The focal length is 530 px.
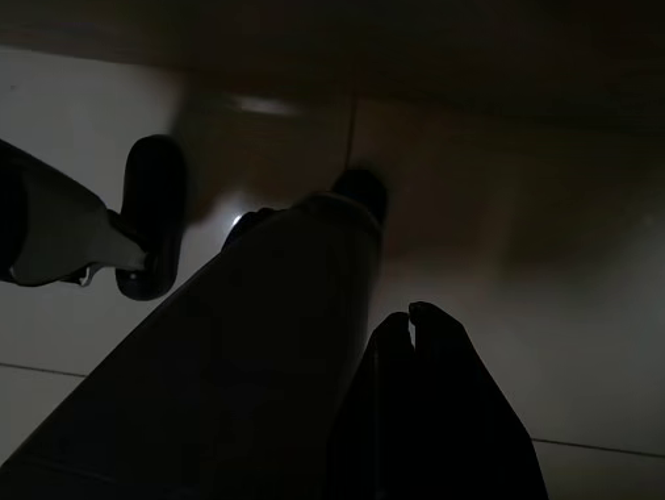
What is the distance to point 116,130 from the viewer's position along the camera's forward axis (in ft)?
2.009

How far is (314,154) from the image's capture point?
23.36 inches

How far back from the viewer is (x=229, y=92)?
1.942 feet

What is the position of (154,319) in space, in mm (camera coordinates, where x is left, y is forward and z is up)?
(45, 137, -17)

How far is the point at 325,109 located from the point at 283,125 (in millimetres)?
50

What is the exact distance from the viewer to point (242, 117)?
0.596 metres

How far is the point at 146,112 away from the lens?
0.605 metres

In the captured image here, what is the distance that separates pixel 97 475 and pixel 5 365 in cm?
70.3

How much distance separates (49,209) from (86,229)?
0.063 meters

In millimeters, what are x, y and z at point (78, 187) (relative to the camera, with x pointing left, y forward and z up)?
(203, 434, 50)

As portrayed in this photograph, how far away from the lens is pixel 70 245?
423mm

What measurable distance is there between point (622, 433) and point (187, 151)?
618mm

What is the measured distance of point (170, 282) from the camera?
624mm

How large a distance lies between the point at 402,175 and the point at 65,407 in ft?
1.654

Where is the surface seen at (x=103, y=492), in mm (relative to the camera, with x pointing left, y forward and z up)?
(39, 92, -41)

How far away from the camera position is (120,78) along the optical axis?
1.972 ft

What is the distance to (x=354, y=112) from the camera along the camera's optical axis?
0.580 meters

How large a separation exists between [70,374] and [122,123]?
0.318 metres
